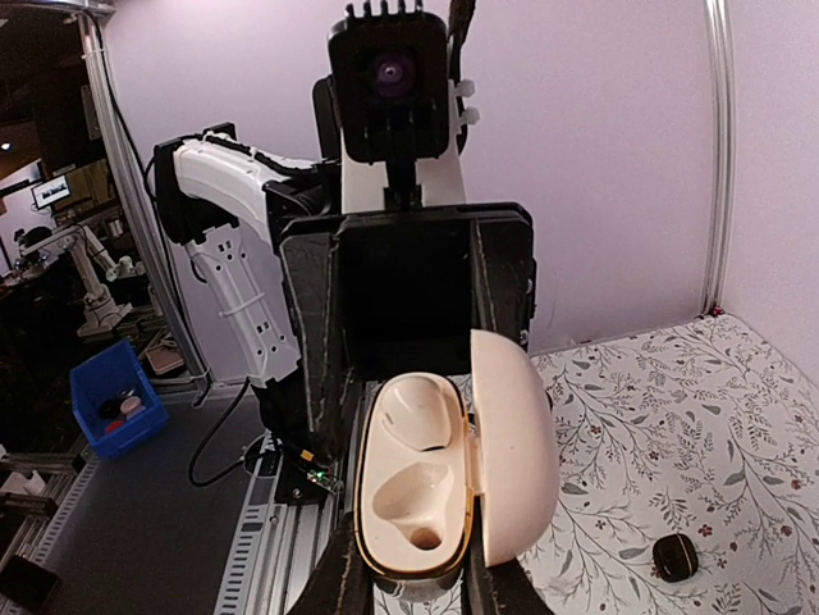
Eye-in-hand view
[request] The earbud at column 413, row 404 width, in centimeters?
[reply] 1.3 centimeters.
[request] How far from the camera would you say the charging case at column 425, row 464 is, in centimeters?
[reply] 8.0 centimeters.
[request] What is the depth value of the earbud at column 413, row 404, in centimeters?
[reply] 8.7 centimeters.
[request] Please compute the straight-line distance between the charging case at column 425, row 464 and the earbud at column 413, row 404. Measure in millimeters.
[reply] 13 millimeters.
